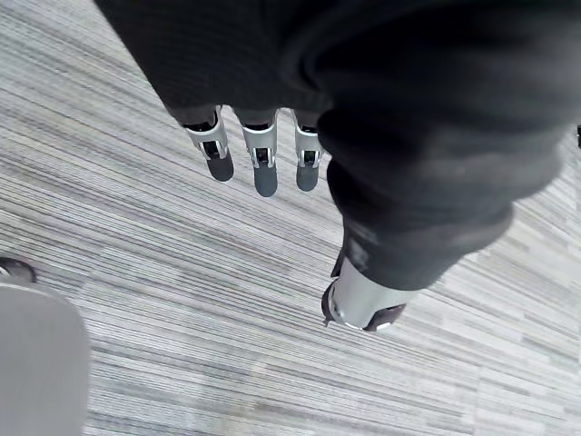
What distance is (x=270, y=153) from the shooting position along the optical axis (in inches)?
7.15

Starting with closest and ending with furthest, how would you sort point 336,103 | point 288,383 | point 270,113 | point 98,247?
point 336,103 < point 270,113 < point 98,247 < point 288,383

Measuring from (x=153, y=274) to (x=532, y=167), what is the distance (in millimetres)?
552

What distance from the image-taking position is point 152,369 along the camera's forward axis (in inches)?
19.01

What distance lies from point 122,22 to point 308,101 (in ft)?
0.162

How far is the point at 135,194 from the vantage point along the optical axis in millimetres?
502

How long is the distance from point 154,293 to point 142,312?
1.42 inches

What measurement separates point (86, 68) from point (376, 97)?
65.6 centimetres

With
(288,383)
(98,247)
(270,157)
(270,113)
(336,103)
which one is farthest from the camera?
(288,383)

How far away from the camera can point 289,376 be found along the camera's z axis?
57.3 cm

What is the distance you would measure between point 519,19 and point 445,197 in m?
0.028

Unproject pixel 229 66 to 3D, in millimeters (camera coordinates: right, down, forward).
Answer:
(-19, -44, 76)

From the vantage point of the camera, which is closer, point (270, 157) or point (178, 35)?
point (178, 35)

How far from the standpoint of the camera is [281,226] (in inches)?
23.82

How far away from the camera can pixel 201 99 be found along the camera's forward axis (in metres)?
0.096

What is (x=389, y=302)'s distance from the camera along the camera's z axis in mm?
90

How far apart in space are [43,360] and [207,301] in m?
0.383

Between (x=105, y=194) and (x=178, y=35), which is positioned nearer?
(x=178, y=35)

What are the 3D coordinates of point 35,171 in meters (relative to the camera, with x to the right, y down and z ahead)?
(-0.436, -0.093, 0.451)

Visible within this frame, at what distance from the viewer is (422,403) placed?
0.690 m

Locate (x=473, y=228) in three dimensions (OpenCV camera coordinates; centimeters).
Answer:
(3.8, 0.0, 6.0)

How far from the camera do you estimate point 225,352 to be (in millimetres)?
531
